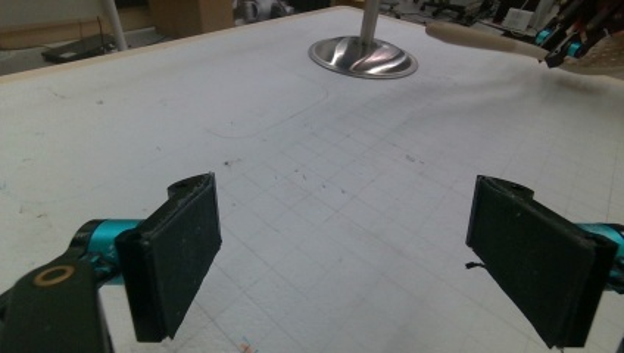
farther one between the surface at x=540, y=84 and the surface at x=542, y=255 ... The surface at x=540, y=84.
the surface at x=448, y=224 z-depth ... 209 millimetres.
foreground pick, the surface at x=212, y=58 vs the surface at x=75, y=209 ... The surface at x=75, y=209.
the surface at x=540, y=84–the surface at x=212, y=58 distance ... 423 millimetres.
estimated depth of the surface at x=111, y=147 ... 244 millimetres.
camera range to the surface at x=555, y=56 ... 398 millimetres.
